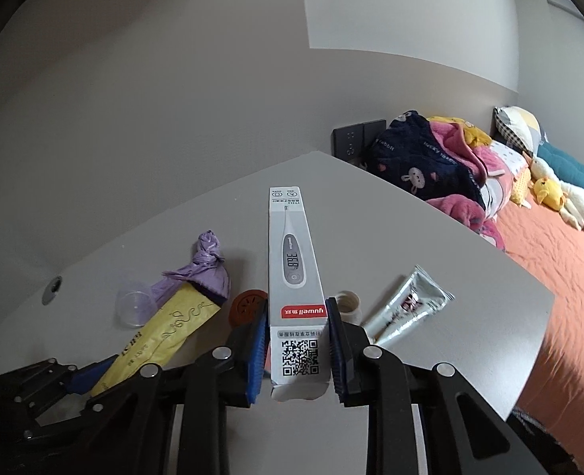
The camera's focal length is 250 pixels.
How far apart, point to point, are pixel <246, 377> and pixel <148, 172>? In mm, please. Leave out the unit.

369

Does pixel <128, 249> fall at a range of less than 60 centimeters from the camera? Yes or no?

yes

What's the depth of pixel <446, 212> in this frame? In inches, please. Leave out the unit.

13.9

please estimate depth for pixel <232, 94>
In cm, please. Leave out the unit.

33.8

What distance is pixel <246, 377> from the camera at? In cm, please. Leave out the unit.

7.0

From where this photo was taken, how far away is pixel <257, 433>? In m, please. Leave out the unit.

0.135

